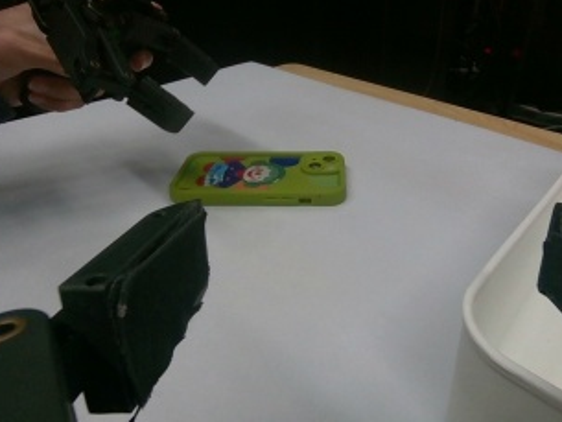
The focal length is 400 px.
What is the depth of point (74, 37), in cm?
24.8
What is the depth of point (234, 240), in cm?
29.9
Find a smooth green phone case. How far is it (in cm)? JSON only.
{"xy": [225, 177], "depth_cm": 35.3}
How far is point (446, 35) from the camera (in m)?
1.534
